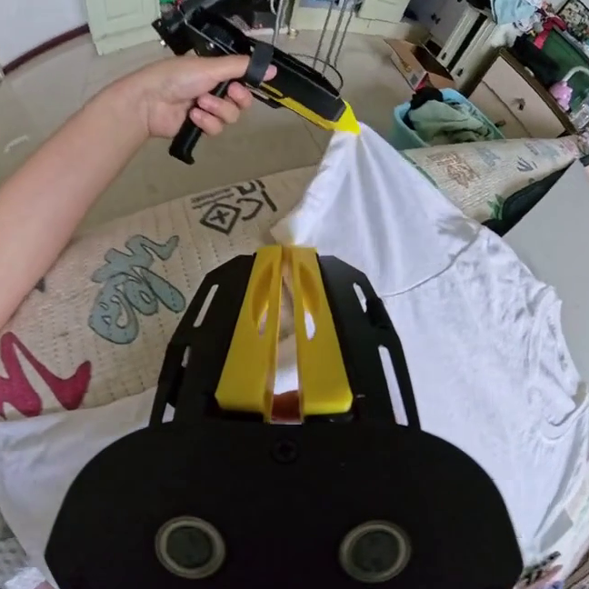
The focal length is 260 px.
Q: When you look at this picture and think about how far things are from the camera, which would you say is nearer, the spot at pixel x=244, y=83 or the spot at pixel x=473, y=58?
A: The spot at pixel x=244, y=83
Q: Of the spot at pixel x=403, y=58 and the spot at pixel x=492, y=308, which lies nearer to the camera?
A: The spot at pixel x=492, y=308
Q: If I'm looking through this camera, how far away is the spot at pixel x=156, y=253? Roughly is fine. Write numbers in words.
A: Eighteen centimetres
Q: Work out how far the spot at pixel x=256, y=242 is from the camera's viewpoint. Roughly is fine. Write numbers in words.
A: Twenty centimetres
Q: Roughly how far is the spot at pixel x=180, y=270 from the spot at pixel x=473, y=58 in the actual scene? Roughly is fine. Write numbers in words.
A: One hundred ninety centimetres
